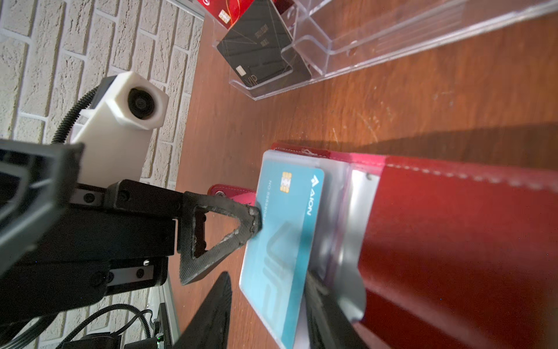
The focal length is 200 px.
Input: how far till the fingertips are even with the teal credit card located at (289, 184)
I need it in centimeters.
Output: 3.5 centimeters
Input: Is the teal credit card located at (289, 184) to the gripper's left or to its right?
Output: Right
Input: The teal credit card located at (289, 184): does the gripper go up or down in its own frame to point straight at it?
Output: Up
